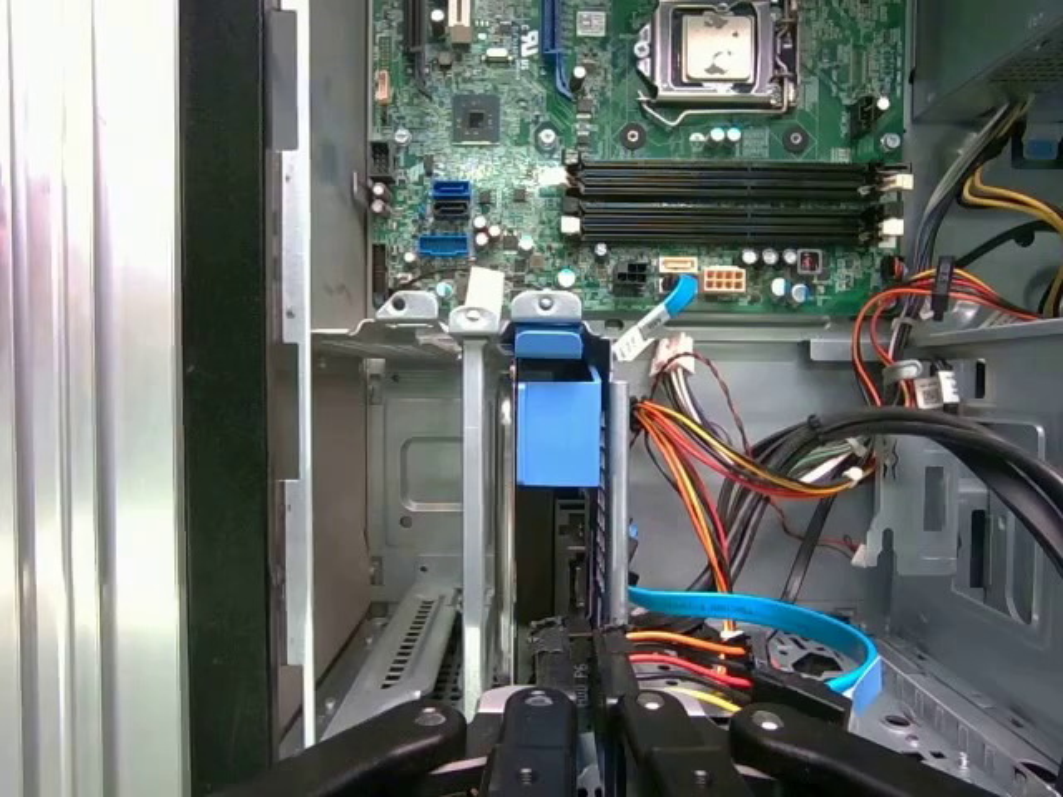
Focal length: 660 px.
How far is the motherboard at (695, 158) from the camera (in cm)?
30.7
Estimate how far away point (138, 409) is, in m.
0.32
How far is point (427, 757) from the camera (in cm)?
10.2
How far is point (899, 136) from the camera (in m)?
0.30
